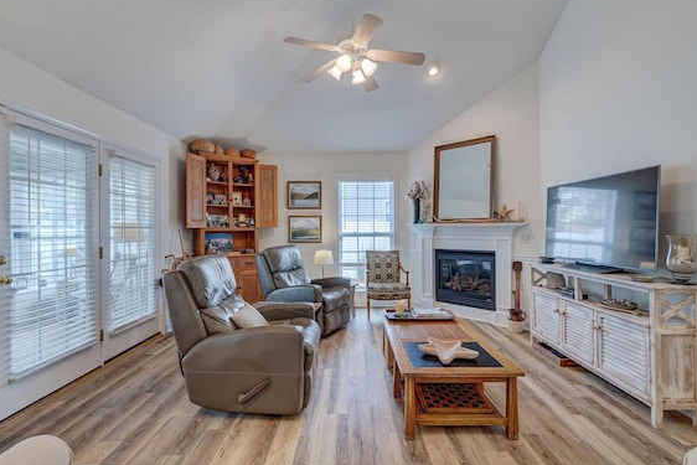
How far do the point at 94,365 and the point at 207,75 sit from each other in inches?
120

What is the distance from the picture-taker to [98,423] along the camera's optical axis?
2175 mm

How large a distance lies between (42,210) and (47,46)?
1182 millimetres

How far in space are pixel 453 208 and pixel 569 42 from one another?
89.0 inches

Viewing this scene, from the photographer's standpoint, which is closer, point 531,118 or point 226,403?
point 226,403

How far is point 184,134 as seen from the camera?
4380 mm

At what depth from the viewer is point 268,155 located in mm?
5578

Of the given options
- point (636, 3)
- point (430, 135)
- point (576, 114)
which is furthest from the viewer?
point (430, 135)

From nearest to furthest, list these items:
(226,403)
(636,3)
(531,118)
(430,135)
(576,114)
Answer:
(226,403) < (636,3) < (576,114) < (531,118) < (430,135)

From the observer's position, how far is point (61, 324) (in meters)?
2.66

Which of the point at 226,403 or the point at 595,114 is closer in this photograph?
the point at 226,403

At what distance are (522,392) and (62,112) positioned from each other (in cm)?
429

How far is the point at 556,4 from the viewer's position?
352 cm

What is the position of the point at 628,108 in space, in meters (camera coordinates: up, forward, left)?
(1.04, 2.73, -2.36)

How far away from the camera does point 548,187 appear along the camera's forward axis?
348cm

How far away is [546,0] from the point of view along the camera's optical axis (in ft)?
11.4

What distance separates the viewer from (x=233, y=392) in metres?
2.17

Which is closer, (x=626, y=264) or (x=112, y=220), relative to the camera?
(x=626, y=264)

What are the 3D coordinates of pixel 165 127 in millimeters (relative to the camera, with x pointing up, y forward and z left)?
(1275, 4021, 2216)

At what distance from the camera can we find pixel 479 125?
4.56 m

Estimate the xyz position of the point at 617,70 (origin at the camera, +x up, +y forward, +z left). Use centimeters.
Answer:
(142, 284, -235)

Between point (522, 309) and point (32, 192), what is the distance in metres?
5.02

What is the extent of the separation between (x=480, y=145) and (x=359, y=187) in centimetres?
203
